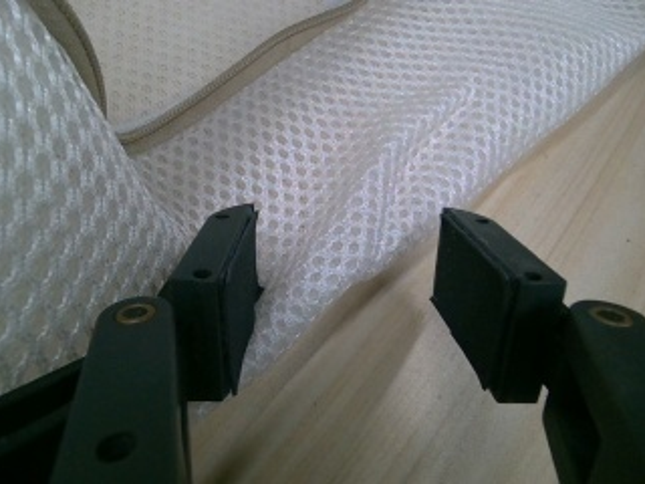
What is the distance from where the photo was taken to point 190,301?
64 mm

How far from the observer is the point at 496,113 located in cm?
13.1

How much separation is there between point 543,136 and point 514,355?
9.4cm

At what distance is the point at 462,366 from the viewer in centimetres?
11.1

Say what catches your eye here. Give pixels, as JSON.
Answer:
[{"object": "white mesh laundry bag", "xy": [375, 130]}]

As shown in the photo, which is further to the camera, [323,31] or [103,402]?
[323,31]

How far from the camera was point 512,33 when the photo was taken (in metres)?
0.14

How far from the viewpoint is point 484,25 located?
14.2cm

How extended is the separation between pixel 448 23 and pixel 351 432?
126 millimetres

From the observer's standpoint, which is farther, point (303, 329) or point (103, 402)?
point (303, 329)

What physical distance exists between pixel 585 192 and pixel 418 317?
71 mm

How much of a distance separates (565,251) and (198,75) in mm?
117

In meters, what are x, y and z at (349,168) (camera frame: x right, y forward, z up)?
(0.007, 0.115, 0.019)

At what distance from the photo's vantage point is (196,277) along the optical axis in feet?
0.22

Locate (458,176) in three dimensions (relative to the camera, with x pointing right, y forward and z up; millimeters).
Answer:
(38, 122, 18)

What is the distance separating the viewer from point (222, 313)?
6.6cm

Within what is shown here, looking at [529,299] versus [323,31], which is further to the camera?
[323,31]

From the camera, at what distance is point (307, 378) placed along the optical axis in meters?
0.10
